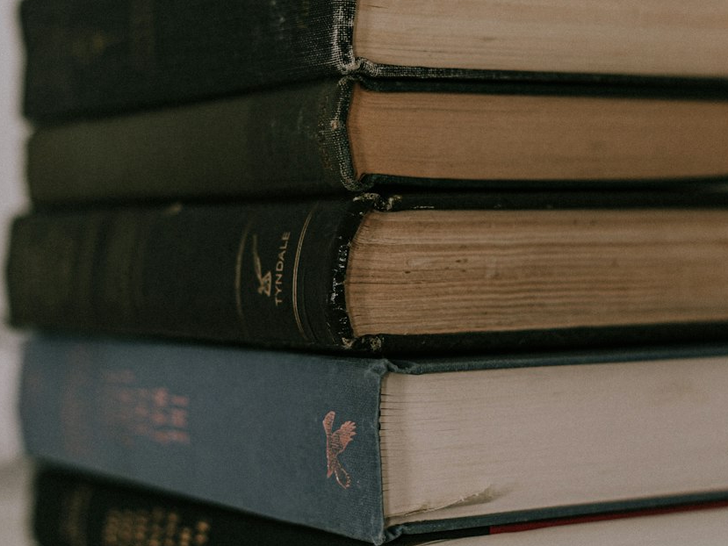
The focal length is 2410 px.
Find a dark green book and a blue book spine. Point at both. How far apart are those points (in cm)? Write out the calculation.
Dark green book: at (407, 271), depth: about 70.1 cm
Blue book spine: at (214, 426), depth: about 76.5 cm
Difference across the image: about 8.0 cm
Depth difference = 76.5 - 70.1 = 6.4 cm
Total distance = sqrt(difference across the image^2 + depth difference^2) = sqrt(8.0^2 + 6.4^2) = 10.2 cm
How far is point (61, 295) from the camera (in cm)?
84.9
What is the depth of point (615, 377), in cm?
72.4
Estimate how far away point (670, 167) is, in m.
0.763
